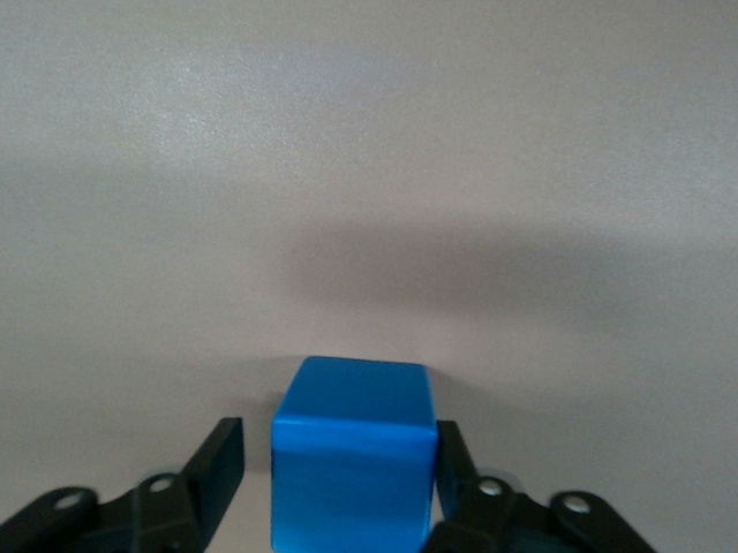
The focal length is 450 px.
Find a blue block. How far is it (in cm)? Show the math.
Position in the image: (354, 437)
Edges: (272, 454), (433, 456)
Span in pixels = sqrt((433 - 272)^2 + (456 - 454)^2) = 161 px
Real span: about 4.8 cm
Distance = focal length * real span / span in pixels = 450 * 4.8 / 161 = 13.4 cm
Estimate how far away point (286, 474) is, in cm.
13.3
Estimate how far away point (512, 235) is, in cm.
16.3
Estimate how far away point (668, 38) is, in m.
0.148
